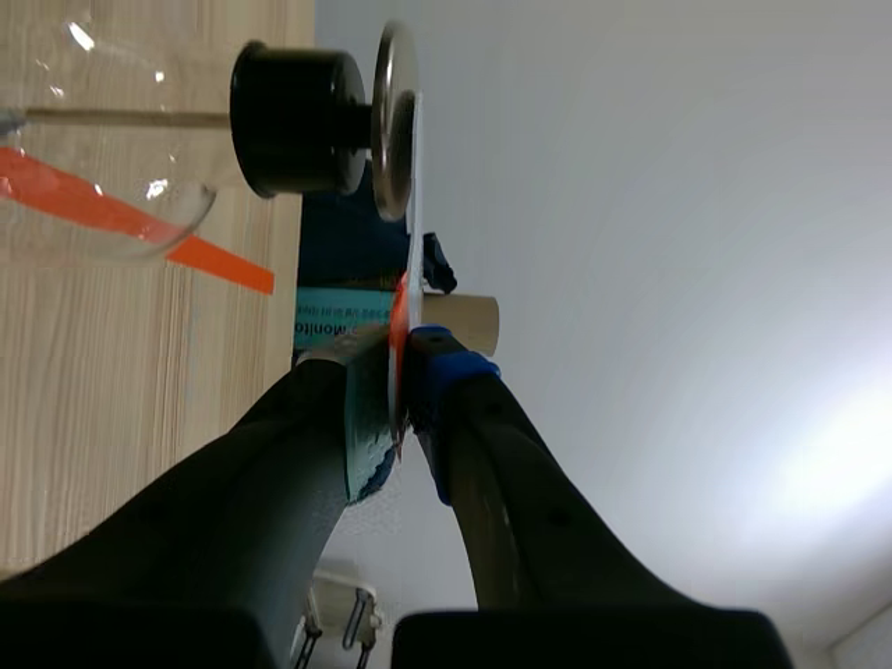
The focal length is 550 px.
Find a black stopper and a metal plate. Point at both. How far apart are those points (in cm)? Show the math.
Black stopper: pixel (298, 110), depth ≈ 12.8 cm
Metal plate: pixel (395, 89), depth ≈ 12.4 cm
Offset across the image ≈ 2.3 cm
Depth offset = 12.8 - 12.4 = 0.4 cm
Straight-line distance = sqrt(offset across the image^2 + depth offset^2) = sqrt(2.3^2 + 0.4^2) = 2.3 cm
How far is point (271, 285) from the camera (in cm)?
45.8
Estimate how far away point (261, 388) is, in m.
0.45
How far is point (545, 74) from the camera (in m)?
0.88
